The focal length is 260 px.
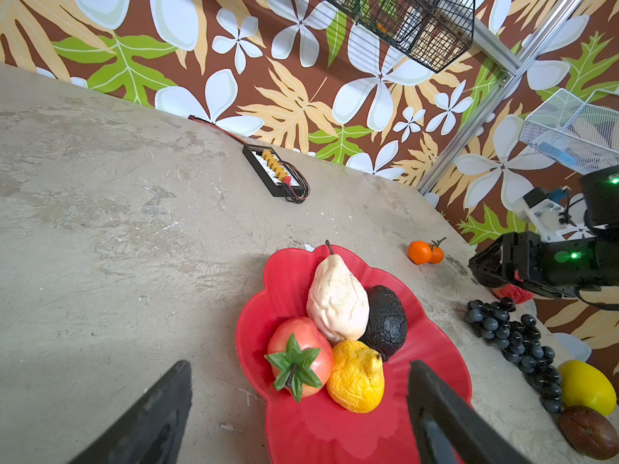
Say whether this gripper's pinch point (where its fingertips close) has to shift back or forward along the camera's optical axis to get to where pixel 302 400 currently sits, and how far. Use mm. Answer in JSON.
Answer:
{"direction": "forward", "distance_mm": 145}

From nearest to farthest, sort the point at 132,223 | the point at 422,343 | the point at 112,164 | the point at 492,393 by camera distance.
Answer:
the point at 132,223 < the point at 422,343 < the point at 112,164 < the point at 492,393

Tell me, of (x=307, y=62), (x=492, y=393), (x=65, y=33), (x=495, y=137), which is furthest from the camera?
(x=495, y=137)

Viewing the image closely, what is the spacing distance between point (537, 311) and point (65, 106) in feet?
3.398

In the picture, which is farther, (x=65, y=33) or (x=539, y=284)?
(x=65, y=33)

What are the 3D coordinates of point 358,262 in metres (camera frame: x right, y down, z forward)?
(0.064, 0.037, 0.348)

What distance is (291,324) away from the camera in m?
0.231

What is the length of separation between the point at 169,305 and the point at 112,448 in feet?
0.685

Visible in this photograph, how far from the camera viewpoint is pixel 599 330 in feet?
1.887

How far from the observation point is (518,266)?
1.230 ft

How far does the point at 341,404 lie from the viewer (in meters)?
0.240

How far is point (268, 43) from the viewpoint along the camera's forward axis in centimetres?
52.1

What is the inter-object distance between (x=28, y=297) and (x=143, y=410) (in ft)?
0.725

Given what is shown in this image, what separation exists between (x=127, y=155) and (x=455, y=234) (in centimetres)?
78.0

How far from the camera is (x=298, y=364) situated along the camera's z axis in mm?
212

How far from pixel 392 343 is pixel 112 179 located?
0.379m

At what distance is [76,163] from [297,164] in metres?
0.398

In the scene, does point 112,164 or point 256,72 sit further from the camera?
point 256,72

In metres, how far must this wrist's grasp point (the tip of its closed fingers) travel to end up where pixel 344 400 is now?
0.170

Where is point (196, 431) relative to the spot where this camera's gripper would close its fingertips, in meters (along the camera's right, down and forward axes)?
(-0.080, 0.088, 0.096)

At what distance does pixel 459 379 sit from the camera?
0.937 ft

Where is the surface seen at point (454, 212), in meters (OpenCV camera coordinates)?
(0.471, -0.061, 0.866)

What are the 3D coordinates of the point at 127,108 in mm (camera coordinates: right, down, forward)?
(-323, -204, 447)

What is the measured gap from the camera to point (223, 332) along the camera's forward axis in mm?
251

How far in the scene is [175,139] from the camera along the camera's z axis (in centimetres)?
44.7

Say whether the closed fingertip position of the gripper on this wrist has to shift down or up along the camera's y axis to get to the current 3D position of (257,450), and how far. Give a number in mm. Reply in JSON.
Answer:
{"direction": "down", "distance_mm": 107}

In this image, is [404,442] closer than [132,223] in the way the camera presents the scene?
Yes
